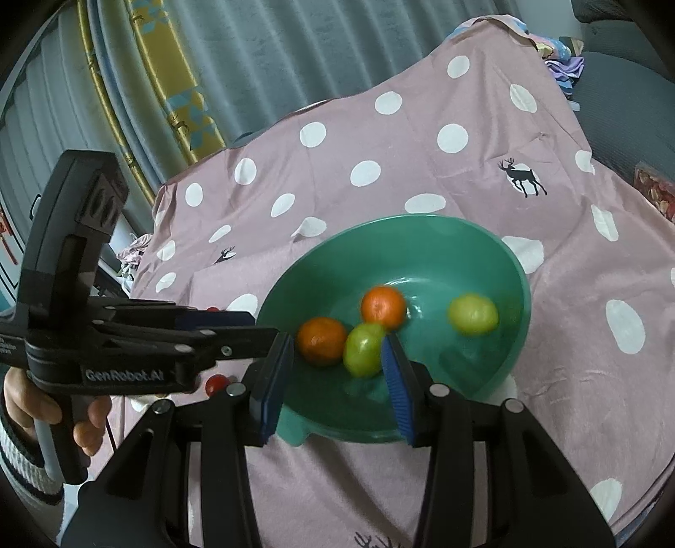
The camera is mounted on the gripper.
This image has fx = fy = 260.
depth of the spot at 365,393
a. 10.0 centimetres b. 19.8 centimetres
b
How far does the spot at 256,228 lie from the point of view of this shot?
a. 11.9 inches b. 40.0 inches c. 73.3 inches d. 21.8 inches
d
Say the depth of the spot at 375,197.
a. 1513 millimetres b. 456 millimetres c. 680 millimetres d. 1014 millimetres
b
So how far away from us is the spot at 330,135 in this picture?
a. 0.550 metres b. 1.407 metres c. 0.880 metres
a
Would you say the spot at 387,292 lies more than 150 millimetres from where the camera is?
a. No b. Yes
b
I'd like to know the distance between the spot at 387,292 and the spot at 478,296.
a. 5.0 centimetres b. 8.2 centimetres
b
